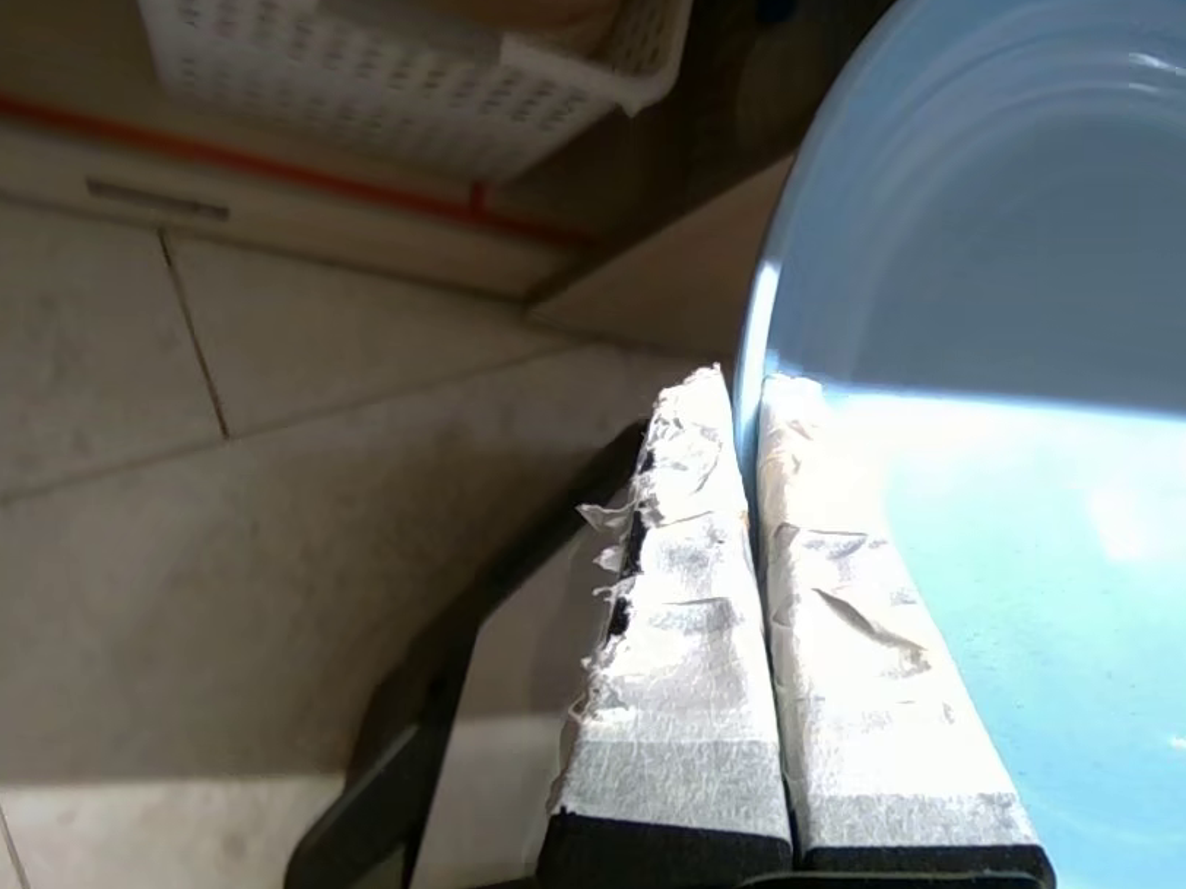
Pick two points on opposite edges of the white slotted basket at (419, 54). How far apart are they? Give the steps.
True size ≈ 27.6 cm
Endpoints: (154, 54), (679, 54)
Size in pixels = 679 - 154 = 525 px
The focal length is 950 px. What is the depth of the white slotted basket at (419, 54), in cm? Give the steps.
Depth = focal length × true size / size in pixels = 950 × 27.6 / 525 = 49.9 cm
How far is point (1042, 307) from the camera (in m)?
0.160
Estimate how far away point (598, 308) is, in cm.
62.0
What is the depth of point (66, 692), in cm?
56.7
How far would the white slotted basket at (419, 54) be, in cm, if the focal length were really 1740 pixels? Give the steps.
Depth = focal length × true size / size in pixels = 1740 × 27.6 / 525 = 91.5 cm
